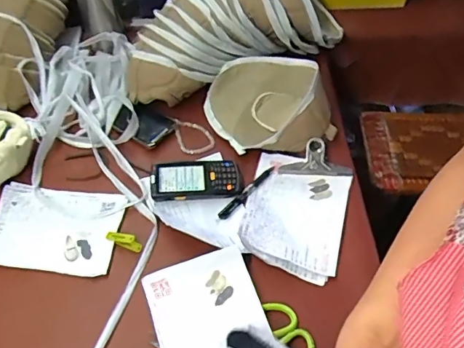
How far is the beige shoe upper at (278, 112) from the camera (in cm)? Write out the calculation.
Edges: (204, 107), (330, 107)
True span across the line of sight ≈ 22.4 cm
Span in pixels = 330 − 204 = 126 px
Focal length ≈ 460 px
Distance = focal length × true span / span in pixels = 460 × 22.4 / 126 = 81.8 cm
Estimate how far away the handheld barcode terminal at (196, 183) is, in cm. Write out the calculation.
Edges: (150, 182), (241, 177)
True span across the line of sight ≈ 15.3 cm
Span in pixels = √((241 − 150)² + (182 − 177)²) = 91 px
Distance = focal length × true span / span in pixels = 460 × 15.3 / 91 = 77.3 cm
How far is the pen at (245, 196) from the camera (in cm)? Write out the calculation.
Edges: (218, 218), (274, 169)
True span across the line of sight ≈ 12.1 cm
Span in pixels = √((274 − 218)² + (218 − 169)²) = 74 px
Distance = focal length × true span / span in pixels = 460 × 12.1 / 74 = 75.2 cm
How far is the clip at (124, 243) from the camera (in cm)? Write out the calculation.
Edges: (106, 234), (142, 248)
True span across the line of sight ≈ 5.9 cm
Span in pixels = √((142 − 106)² + (248 − 234)²) = 39 px
Distance = focal length × true span / span in pixels = 460 × 5.9 / 39 = 69.6 cm
